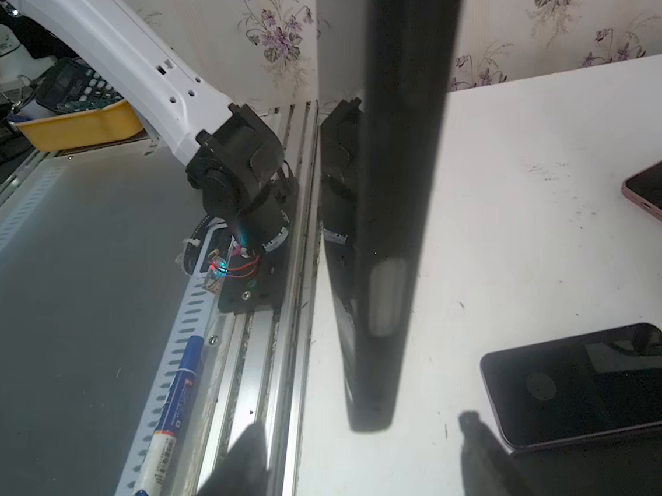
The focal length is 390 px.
Which way should a virtual pan shift the view, right or left, so that the black phone case located at (630,490) drifts toward the centre? right
For a narrow frame that holds only half the photo, left or right, which half should go in so the part of the black phone case located at (630,490) is included? right
